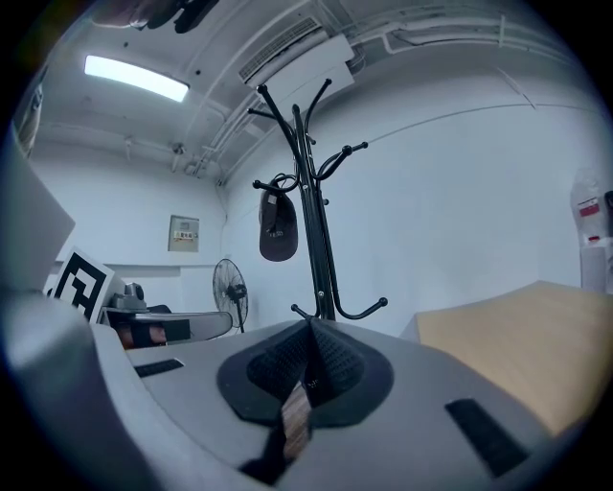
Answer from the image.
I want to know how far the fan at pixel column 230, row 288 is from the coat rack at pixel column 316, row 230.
1.79 m

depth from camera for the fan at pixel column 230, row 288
1.68 m

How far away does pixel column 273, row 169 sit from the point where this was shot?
1.67 m

